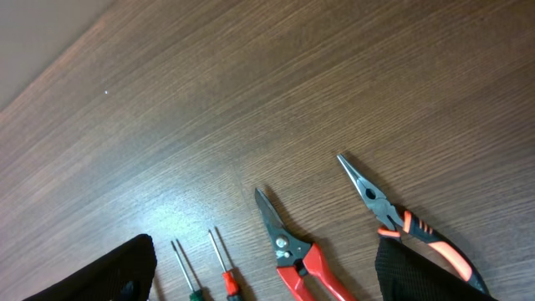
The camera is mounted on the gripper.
Prompt: Is the red-handled screwdriver @ 232,288 on the left or right of the gripper as seen in the photo?
Response: Left

Prompt: How much reach is still needed along the approach axis to get level with the red-handled screwdriver @ 232,288?
Response: 128mm

Prompt: vertical gripper-frame offset to the red-handled screwdriver @ 232,288?
Response: 183mm down

